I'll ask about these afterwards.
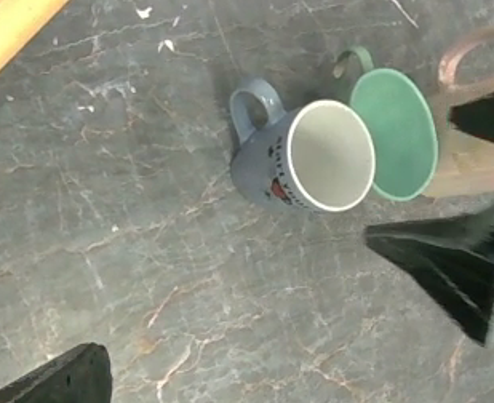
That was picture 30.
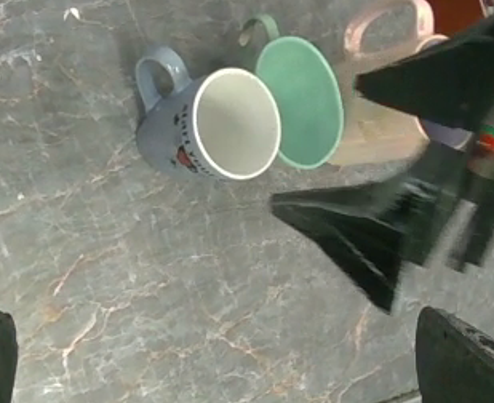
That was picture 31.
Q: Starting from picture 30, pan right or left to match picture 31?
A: right
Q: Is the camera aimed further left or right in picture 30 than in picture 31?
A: left
